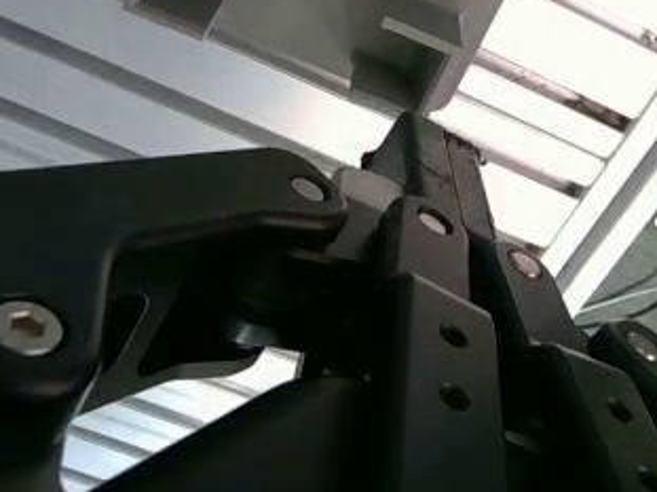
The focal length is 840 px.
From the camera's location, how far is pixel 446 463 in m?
0.074

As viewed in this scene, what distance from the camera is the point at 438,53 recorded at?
32.9 centimetres

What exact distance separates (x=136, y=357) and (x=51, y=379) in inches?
1.22

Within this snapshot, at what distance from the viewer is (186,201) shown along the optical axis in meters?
0.098

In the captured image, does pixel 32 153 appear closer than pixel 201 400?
Yes

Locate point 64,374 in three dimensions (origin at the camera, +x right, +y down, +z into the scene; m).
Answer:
(-0.022, 0.011, 0.070)

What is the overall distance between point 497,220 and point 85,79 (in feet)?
0.678

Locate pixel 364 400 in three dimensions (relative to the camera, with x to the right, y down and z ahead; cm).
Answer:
(0.4, 1.6, 8.8)

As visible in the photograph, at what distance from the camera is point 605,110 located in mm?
377

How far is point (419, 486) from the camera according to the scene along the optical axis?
0.229 ft

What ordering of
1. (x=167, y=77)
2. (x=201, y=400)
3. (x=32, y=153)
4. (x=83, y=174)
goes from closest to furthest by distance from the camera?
(x=83, y=174), (x=167, y=77), (x=32, y=153), (x=201, y=400)

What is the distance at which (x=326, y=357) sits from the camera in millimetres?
112

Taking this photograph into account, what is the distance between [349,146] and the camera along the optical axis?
0.394 metres

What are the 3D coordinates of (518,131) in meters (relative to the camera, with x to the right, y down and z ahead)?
(0.088, -0.053, 0.383)

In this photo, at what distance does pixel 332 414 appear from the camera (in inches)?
3.34

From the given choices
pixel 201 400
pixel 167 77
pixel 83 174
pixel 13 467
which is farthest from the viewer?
pixel 201 400

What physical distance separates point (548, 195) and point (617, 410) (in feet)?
1.040

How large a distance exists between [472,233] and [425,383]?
0.170 feet

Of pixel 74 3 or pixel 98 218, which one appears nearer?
pixel 98 218

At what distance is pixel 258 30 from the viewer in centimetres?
35.8

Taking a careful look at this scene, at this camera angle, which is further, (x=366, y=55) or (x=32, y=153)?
(x=32, y=153)

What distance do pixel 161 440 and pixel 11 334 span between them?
1.505 feet

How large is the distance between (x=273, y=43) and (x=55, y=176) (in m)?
0.282
